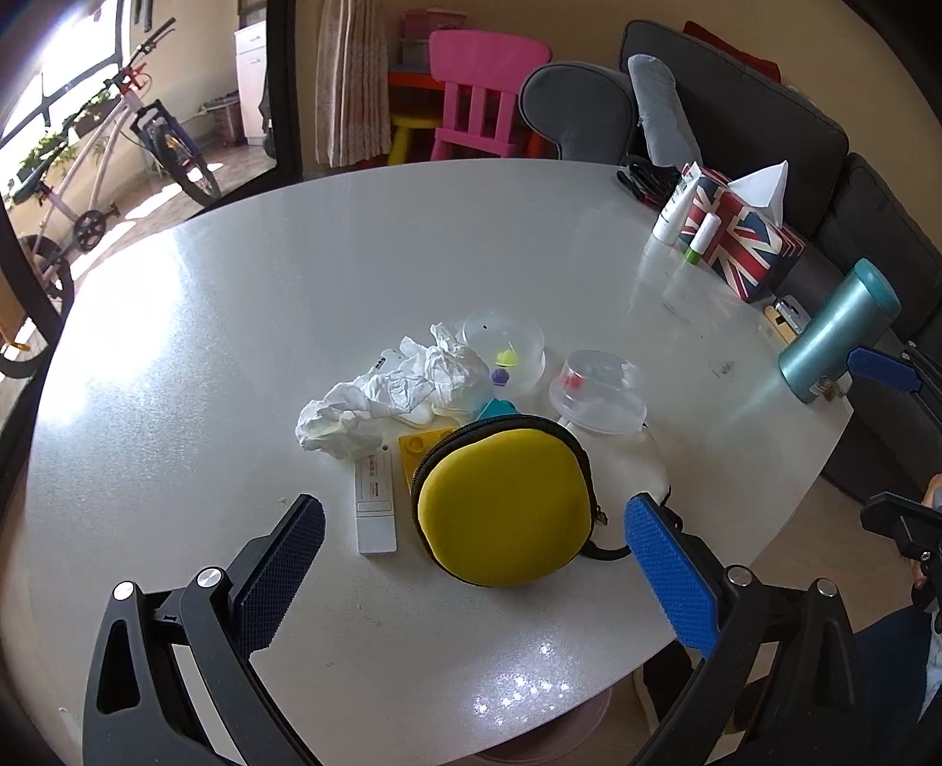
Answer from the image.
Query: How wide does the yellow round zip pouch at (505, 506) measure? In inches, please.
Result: about 2.9 in
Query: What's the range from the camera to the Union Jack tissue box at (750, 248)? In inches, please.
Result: about 11.6 in
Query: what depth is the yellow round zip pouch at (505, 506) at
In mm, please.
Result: about 137 mm
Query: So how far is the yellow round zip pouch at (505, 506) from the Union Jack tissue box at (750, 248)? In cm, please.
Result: about 39.7 cm
